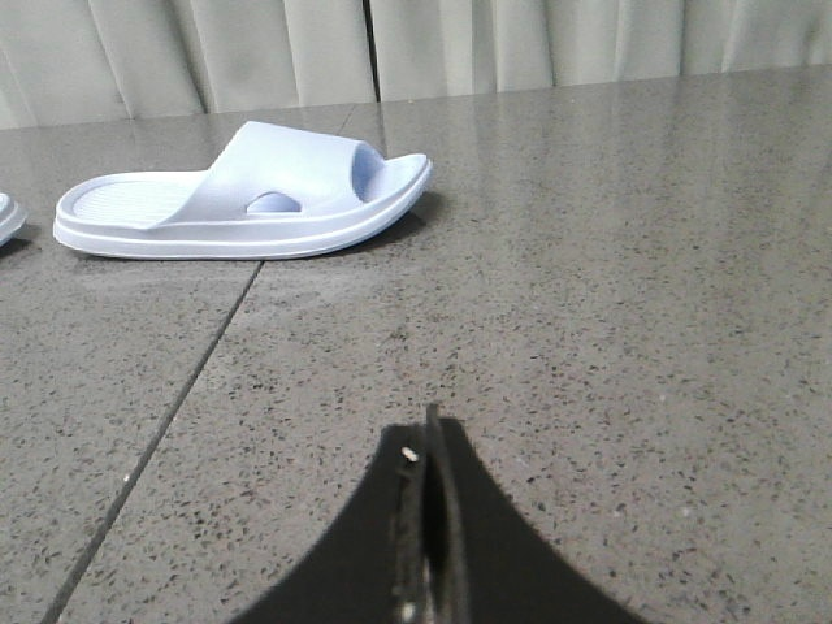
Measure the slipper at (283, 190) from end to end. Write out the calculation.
Actual size ≈ 23.0 cm
Endpoints: (69, 190), (423, 190)
Apparent size = 423 - 69 = 354 px
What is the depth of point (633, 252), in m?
0.337
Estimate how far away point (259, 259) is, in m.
0.372
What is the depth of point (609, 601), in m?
0.064
